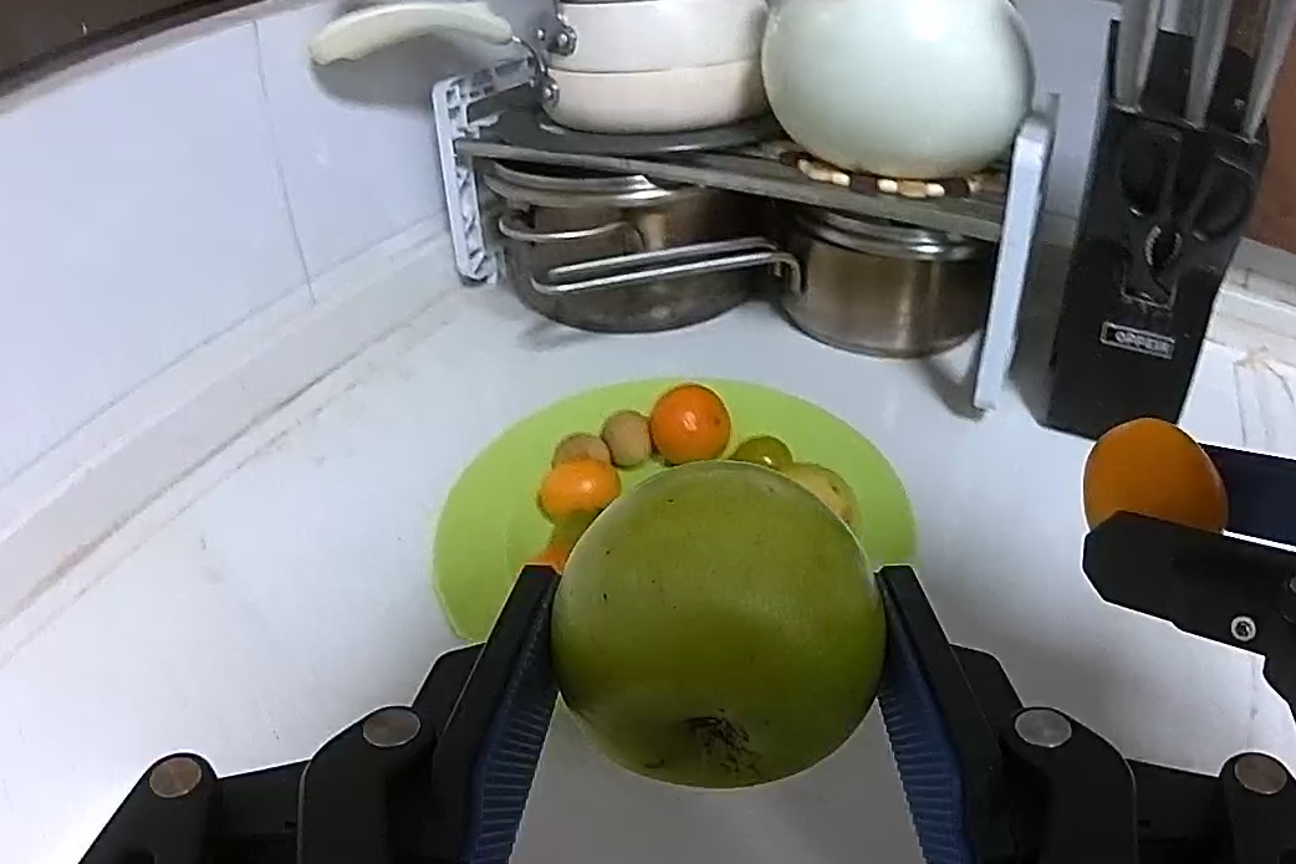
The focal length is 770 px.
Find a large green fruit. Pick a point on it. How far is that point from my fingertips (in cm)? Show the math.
Where the fingertips would meet: pixel (714, 590), depth ≈ 13.1 cm
Large green fruit: pixel (720, 612), depth ≈ 9.0 cm
Forward = object depth - fingertip depth = 9.0 - 13.1 = -4.1 cm
Right of the fingertips ≈ 0.1 cm
Down from the fingertips ≈ -0.8 cm
Straight-line distance = sqrt(forward^2 + right^2 + down^2) = sqrt((-4.1)^2 + 0.1^2 + (-0.8)^2) = 4.2 cm
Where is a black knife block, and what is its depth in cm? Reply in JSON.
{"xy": [1169, 192], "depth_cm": 31.1}
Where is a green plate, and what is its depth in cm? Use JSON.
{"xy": [491, 528], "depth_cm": 34.8}
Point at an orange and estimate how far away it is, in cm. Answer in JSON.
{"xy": [1142, 466], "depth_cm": 14.0}
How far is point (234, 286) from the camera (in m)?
0.413
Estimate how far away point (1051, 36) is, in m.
0.474
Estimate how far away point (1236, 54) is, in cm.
32.4
